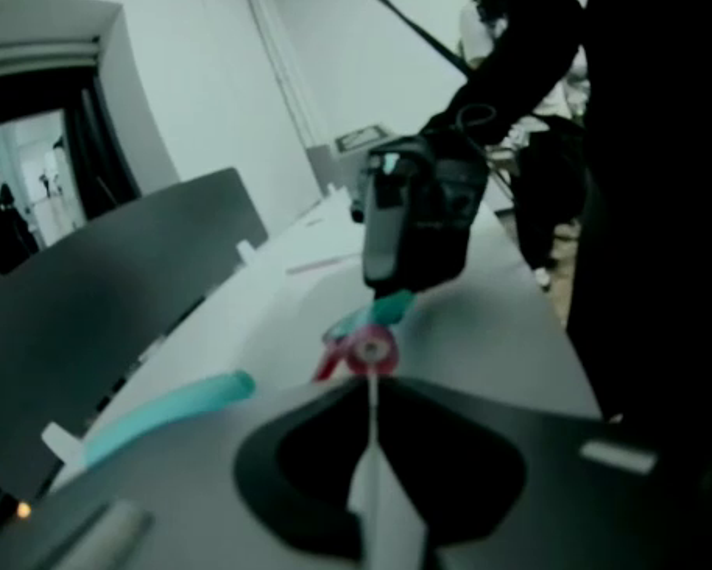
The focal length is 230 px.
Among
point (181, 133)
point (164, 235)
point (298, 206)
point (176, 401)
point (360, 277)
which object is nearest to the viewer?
point (176, 401)

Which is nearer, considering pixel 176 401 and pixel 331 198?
pixel 176 401

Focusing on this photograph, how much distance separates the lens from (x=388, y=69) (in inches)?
48.70

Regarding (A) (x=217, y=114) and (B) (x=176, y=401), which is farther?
(A) (x=217, y=114)

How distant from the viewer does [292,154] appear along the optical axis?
1.26m

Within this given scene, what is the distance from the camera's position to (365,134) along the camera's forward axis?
0.664 feet

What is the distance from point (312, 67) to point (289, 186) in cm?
106.3

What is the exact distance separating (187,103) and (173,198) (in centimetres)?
53.3

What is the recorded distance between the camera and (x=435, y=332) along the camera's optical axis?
19.8 centimetres

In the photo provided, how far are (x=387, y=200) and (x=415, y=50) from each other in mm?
1860

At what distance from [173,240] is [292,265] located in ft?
0.83

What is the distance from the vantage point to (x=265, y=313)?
1.108 ft

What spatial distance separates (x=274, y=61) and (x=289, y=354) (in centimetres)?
179.9

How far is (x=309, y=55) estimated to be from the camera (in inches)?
49.08

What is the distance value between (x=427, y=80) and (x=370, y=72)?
16.35 inches

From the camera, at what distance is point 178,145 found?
1.877 ft

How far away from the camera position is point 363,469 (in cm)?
13.7

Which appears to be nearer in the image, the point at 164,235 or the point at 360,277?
the point at 360,277

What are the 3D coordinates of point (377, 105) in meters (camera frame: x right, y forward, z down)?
(0.145, 1.402, -1.295)

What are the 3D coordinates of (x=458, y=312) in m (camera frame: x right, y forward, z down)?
(0.095, 0.205, 0.026)

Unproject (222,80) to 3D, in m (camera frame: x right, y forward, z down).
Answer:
(-0.609, 0.734, -0.882)

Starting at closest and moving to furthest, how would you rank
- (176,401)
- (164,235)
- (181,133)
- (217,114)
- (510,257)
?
(176,401)
(510,257)
(164,235)
(181,133)
(217,114)

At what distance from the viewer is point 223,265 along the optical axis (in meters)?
0.52
